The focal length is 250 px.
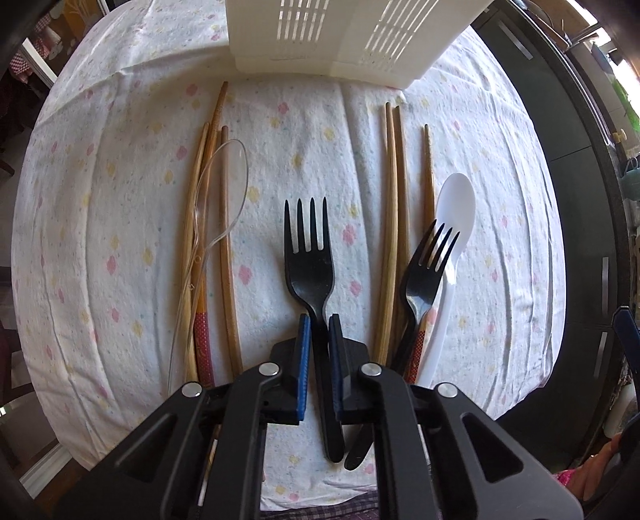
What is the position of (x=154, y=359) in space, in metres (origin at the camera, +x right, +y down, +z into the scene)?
(-0.096, 0.057, 0.112)

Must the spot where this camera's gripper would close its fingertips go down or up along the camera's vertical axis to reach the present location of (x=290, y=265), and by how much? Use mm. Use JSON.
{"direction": "up", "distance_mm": 33}

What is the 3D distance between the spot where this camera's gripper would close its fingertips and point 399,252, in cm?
6.5

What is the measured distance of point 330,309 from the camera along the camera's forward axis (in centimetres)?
13.4

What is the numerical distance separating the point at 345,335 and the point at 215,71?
199 millimetres

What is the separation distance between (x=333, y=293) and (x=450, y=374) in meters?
0.111

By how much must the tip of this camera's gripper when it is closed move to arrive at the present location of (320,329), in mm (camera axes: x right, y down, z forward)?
(1, 1, -6)

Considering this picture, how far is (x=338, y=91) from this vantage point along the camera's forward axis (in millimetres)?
141

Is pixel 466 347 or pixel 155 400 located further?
pixel 466 347

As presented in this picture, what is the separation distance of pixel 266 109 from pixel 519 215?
232 millimetres

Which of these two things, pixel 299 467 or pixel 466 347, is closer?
pixel 299 467

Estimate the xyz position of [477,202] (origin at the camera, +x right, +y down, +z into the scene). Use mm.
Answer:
(125, -47, 160)

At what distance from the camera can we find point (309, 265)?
129mm

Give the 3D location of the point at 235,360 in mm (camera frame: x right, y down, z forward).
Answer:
(-45, 54, 122)

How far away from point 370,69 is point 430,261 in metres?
0.138

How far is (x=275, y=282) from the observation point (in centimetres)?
12.9

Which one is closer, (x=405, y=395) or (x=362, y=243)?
(x=405, y=395)

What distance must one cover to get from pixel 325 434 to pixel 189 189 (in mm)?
166

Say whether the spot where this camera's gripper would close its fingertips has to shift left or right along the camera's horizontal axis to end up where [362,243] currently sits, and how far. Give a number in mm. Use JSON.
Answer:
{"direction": "right", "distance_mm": 26}

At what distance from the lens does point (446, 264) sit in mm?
149

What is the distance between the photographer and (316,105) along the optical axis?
0.451ft

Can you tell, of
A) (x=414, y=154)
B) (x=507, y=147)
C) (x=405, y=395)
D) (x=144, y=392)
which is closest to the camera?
(x=405, y=395)

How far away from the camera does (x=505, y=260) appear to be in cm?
16.3

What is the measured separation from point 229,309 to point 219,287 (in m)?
0.013

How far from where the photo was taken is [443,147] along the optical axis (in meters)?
0.156

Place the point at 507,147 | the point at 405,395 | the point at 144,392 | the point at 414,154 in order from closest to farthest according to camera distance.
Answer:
the point at 405,395 → the point at 144,392 → the point at 414,154 → the point at 507,147

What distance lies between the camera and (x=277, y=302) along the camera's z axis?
0.129 meters
